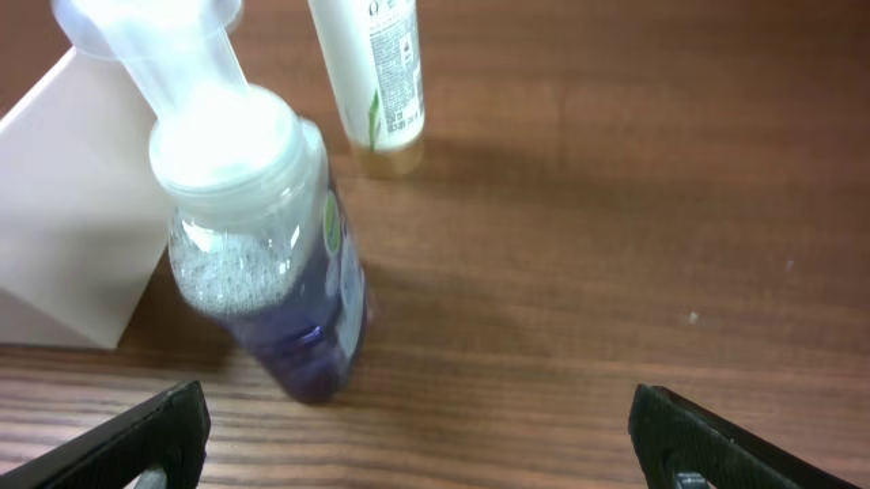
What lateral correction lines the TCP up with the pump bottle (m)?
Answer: 0.048 m left.
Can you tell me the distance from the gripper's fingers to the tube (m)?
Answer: 0.176 m.
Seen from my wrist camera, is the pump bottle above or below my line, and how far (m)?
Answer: 0.017 m up.
